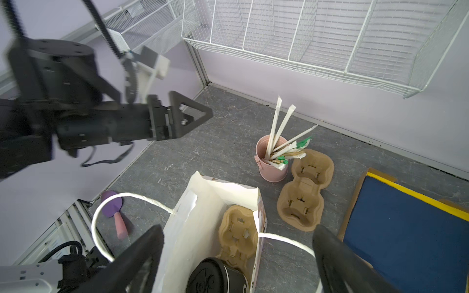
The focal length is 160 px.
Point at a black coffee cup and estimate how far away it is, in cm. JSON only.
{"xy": [238, 279], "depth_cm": 34.4}
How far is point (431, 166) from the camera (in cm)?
46.7
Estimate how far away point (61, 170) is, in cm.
55.9
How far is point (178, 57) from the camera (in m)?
0.742
